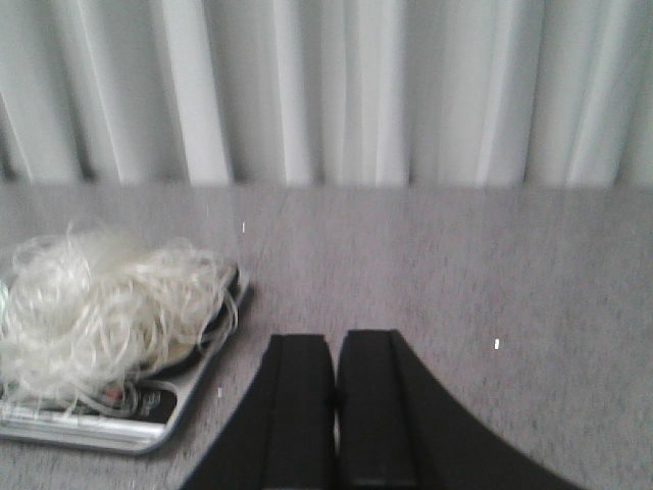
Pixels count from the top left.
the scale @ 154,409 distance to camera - 343 mm.
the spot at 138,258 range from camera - 376 mm.
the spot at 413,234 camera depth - 593 mm.
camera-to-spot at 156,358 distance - 366 mm.
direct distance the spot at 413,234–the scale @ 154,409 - 354 mm.
